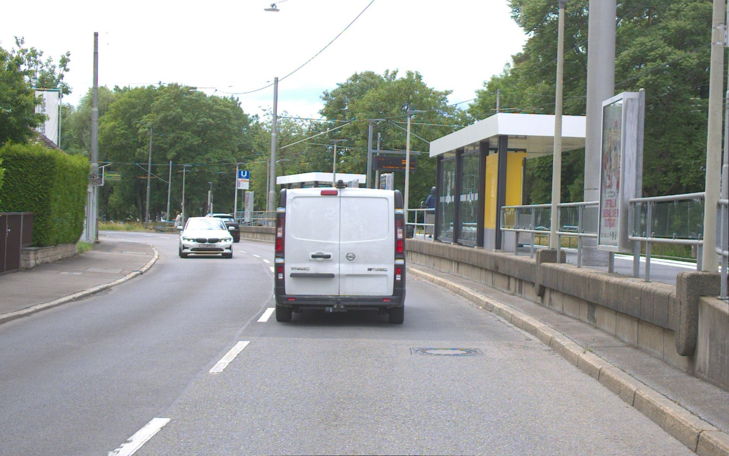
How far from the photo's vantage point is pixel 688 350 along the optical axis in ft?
37.5

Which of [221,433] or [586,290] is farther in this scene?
[586,290]

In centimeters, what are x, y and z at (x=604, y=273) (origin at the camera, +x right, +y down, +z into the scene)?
(320, 66, 1715)

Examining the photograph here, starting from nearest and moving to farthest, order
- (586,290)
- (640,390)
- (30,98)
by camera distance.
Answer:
(640,390)
(586,290)
(30,98)

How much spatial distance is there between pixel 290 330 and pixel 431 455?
901cm

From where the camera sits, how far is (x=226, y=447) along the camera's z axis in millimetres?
8570

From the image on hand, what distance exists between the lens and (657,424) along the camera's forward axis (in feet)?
32.2

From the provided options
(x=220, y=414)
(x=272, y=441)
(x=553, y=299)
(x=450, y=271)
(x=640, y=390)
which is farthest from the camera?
(x=450, y=271)

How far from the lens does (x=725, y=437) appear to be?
8452 millimetres

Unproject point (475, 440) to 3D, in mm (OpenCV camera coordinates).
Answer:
(788, 1493, 9015)

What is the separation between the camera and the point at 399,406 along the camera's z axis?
34.6ft

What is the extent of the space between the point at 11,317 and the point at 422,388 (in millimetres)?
8575

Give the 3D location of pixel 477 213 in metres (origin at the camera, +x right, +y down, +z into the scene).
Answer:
(2.73, -0.24, 30.94)

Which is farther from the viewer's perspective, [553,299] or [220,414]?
[553,299]

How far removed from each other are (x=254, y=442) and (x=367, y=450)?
781mm

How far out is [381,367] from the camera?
13.2 metres

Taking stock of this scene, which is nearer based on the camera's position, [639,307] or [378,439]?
[378,439]

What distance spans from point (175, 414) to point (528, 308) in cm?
1083

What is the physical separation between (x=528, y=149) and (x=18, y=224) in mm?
11610

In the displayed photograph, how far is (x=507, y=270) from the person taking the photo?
2455 centimetres

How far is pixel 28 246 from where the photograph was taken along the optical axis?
101 ft

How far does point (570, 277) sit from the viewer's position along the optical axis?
59.7 ft

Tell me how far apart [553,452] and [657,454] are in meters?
0.68
